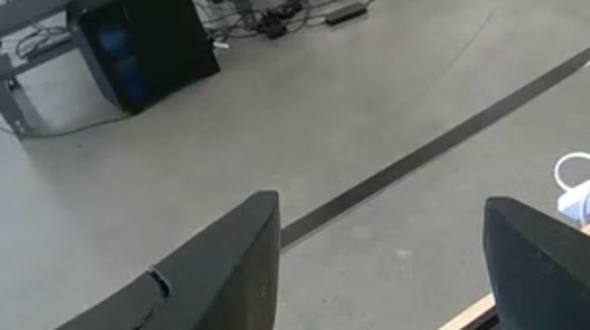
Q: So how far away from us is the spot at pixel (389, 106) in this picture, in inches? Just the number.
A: 86.8
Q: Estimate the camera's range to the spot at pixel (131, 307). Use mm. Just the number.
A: 69
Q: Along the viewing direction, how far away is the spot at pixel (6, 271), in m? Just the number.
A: 2.101
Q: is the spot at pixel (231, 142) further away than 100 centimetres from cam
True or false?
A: true
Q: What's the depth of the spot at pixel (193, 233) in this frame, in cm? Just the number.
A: 198.1
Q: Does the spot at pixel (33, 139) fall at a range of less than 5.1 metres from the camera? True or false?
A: true
